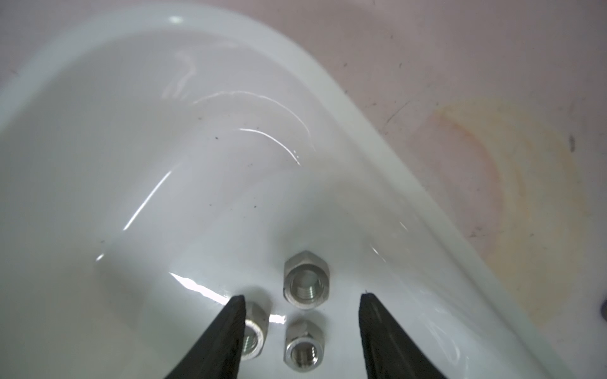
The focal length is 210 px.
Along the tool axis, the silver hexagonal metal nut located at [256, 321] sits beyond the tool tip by 1 centimetre.
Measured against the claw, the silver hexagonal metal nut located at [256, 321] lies left.
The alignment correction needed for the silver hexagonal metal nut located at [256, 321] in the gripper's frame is 25 mm left and 26 mm down.
